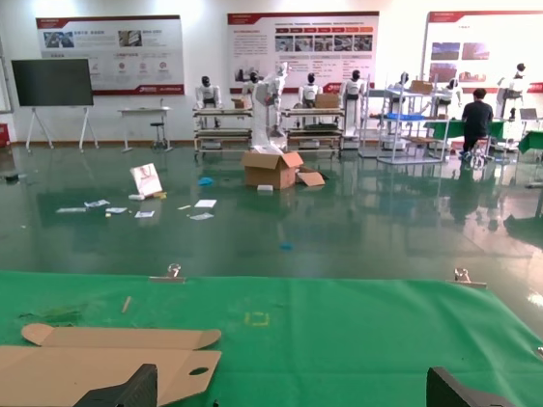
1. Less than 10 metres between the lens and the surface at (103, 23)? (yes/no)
Yes
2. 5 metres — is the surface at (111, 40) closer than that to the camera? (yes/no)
No
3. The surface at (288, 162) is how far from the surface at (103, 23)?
4.94 metres
